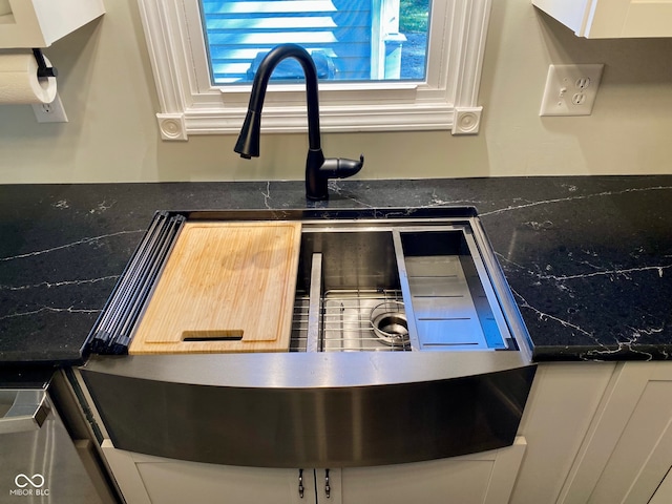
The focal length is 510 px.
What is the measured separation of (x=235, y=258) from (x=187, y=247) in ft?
0.42

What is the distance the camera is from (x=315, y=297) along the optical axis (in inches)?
44.2

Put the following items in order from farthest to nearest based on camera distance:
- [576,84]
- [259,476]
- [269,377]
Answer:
[576,84] → [259,476] → [269,377]

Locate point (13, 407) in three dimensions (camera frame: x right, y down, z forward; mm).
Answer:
(-562, 271, 888)

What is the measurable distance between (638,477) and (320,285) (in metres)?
0.81

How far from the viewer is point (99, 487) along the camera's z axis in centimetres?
109

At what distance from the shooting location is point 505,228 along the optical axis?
1.22m

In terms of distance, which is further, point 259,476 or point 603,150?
point 603,150

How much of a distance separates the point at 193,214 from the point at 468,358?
2.53 ft

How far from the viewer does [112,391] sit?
0.92m

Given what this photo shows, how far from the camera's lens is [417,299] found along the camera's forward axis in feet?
4.10

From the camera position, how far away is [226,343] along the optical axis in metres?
0.94

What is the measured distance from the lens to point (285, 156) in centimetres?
139

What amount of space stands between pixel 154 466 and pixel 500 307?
779 millimetres

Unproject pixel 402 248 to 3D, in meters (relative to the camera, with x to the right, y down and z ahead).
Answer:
(0.16, -0.01, 1.26)

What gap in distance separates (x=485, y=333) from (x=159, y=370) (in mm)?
666

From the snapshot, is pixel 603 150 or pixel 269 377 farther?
pixel 603 150

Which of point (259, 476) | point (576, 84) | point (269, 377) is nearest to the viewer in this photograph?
point (269, 377)

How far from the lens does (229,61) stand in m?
1.31

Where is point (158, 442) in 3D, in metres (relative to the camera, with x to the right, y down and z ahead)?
(-0.34, 0.37, 0.99)

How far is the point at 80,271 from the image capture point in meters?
1.10

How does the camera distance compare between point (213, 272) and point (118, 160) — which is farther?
point (118, 160)

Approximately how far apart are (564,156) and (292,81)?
759 millimetres
